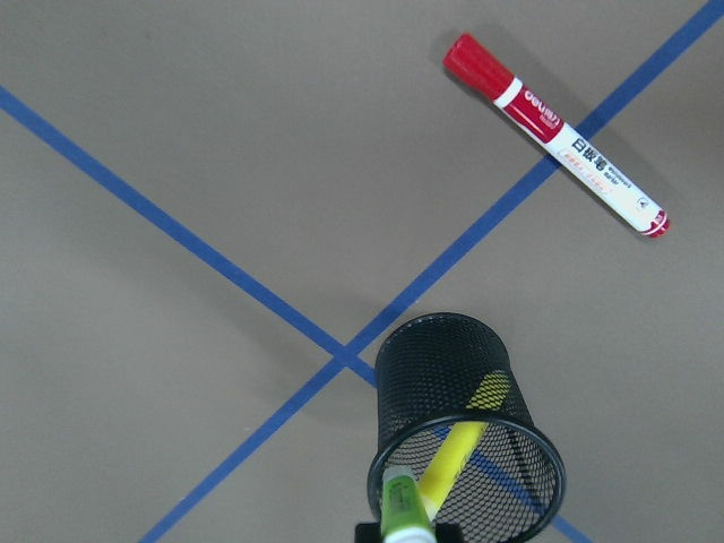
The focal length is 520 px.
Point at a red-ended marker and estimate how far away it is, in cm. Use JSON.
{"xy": [554, 134], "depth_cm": 25.0}
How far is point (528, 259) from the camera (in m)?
0.290
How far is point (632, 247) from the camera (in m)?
0.285
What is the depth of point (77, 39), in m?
0.249
